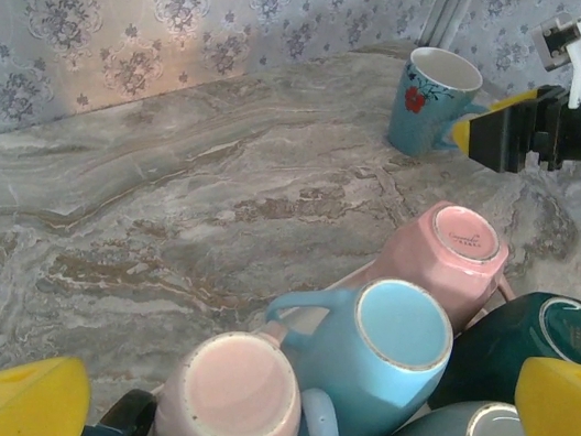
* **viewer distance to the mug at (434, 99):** 0.44 meters
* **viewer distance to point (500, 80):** 0.73 meters
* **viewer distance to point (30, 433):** 0.08 meters
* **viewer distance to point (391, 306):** 0.24 meters
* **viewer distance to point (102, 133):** 0.44 meters
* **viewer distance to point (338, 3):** 0.59 meters
